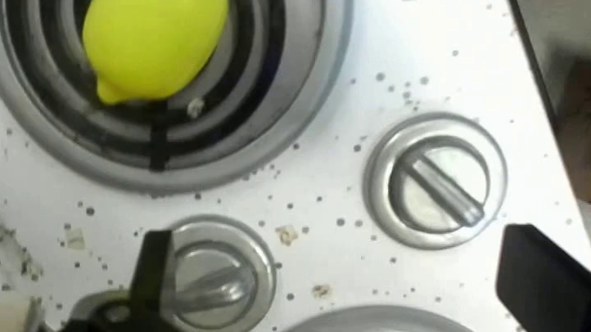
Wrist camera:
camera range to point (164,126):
8.9 in
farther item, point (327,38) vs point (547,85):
point (547,85)
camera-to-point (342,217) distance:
9.9 in
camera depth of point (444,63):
9.5 in
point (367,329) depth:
10.0 in
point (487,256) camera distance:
10.2 in
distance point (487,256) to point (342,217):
2.5 in
